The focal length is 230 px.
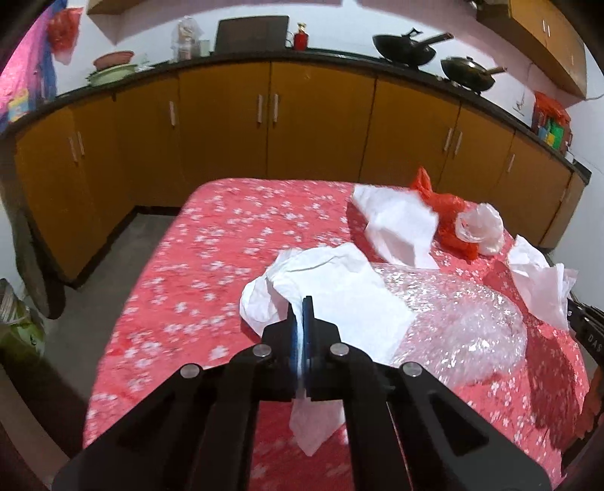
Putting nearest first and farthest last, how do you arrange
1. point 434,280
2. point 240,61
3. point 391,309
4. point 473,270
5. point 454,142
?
point 391,309 → point 434,280 → point 473,270 → point 240,61 → point 454,142

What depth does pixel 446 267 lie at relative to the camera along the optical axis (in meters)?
0.229

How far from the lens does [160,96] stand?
685mm

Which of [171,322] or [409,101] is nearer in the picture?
[171,322]

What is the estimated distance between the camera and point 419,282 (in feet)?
0.566

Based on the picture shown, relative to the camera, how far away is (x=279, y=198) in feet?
0.994

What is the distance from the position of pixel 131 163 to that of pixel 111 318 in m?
0.745

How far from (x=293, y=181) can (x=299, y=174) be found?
0.619m

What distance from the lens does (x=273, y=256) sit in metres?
0.225

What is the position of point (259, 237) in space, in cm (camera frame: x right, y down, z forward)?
(-4.5, -0.9, 24.4)

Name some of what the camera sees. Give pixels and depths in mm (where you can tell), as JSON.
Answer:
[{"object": "white paper sheet", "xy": [340, 298]}, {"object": "table", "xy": [227, 234], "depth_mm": 243}]

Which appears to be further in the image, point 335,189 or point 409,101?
point 409,101

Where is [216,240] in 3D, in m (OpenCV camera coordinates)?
(-0.091, -0.006, 0.236)

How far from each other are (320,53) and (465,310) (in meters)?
0.865

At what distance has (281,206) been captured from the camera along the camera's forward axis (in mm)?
290

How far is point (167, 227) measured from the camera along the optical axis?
1.033m

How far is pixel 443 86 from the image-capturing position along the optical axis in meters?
0.617

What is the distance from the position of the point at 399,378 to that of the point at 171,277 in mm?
203
